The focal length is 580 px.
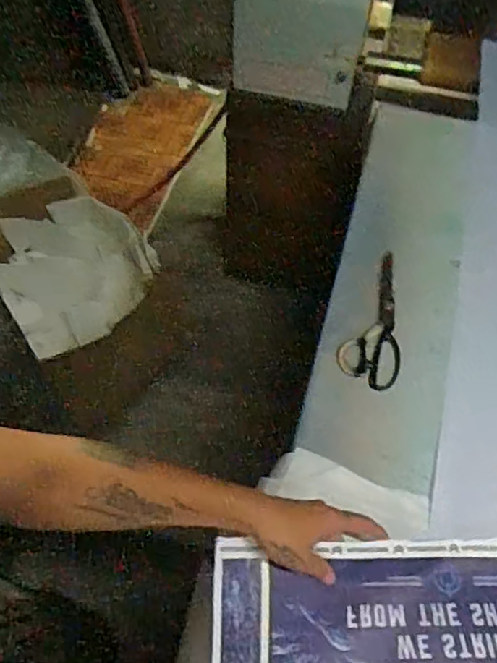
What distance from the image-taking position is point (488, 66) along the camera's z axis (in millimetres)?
1065

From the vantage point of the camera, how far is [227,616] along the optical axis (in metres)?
0.57

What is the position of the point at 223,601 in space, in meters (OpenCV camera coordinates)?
(-0.025, 0.264, 0.571)

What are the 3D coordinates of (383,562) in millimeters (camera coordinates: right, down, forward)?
(143, 246, 626)

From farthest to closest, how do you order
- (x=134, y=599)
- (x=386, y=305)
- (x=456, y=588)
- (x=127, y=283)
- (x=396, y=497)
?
(x=127, y=283)
(x=386, y=305)
(x=396, y=497)
(x=456, y=588)
(x=134, y=599)

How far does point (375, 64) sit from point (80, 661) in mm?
1162

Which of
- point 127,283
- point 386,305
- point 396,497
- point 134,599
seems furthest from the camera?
point 127,283

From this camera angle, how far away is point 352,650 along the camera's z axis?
593mm

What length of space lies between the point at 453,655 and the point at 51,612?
401mm

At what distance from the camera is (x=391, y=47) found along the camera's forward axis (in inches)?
54.26

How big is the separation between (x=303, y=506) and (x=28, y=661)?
0.30 meters

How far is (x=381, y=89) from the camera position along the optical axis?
4.169 feet

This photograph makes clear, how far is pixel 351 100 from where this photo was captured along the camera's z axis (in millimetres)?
1230

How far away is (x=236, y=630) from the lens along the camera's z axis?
566 millimetres

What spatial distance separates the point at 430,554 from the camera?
63.6 cm

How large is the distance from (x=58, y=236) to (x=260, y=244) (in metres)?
0.50

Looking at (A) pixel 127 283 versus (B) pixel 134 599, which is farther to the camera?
(A) pixel 127 283

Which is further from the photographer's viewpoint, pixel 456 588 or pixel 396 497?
pixel 396 497

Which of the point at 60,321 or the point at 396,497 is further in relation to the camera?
the point at 60,321

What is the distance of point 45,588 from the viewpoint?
55.0 centimetres

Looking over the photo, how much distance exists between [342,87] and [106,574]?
103.1cm

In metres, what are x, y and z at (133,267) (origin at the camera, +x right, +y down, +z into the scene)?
(-0.274, -0.152, 1.379)

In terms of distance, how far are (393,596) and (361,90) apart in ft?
3.29
